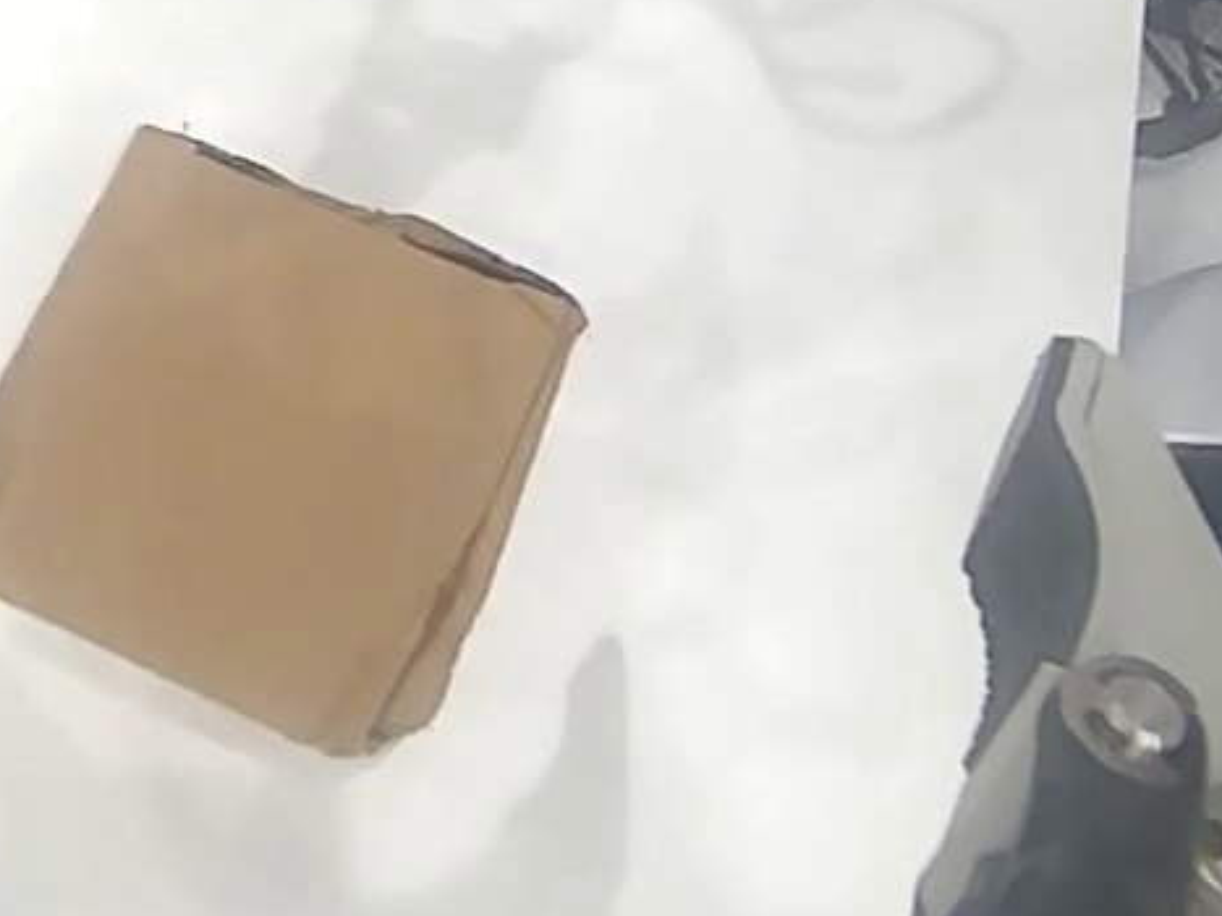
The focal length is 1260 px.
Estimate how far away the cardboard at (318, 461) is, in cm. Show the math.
Actual size ≈ 8.4 cm
Endpoints: (30, 324), (500, 548)
Apparent size = sqrt((500 - 30)^2 + (548 - 324)^2) = 521 px
Depth = focal length * actual size / apparent size = 1260 * 8.4 / 521 = 20.3 cm
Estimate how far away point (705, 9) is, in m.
0.323
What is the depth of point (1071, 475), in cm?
10.8
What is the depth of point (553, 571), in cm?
27.4
